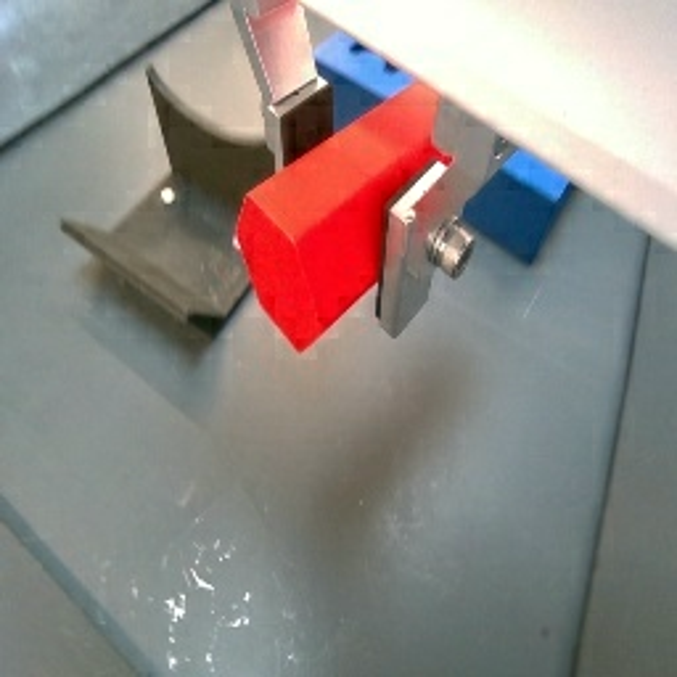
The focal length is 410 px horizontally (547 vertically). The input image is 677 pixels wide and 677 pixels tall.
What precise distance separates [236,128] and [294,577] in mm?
317

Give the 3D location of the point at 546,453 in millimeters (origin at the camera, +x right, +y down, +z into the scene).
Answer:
(132, 53, 251)

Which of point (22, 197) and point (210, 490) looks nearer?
point (210, 490)

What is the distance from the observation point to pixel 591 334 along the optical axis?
0.959 ft

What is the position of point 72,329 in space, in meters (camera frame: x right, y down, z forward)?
(-0.183, -0.005, 0.290)

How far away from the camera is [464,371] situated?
277 millimetres

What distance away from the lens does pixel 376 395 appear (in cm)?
26.9

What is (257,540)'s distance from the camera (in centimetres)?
22.7

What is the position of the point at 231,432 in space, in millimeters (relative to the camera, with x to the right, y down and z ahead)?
(-62, 44, 256)

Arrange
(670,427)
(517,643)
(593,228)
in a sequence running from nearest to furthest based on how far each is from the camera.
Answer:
(517,643) < (670,427) < (593,228)

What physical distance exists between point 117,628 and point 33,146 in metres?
0.35

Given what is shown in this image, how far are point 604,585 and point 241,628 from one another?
0.18 metres

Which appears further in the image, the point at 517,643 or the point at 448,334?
the point at 448,334

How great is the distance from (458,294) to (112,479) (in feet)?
0.82

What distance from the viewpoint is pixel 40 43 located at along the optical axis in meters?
0.40

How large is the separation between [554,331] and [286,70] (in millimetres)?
246

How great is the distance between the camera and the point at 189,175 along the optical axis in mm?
348

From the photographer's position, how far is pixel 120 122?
0.40 meters

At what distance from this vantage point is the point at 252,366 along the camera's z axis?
0.28 m

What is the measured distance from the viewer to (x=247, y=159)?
0.30 meters

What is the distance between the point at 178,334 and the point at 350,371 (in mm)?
122

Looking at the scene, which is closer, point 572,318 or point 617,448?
point 617,448

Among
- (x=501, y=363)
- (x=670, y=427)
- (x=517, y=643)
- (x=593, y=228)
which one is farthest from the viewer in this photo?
(x=593, y=228)
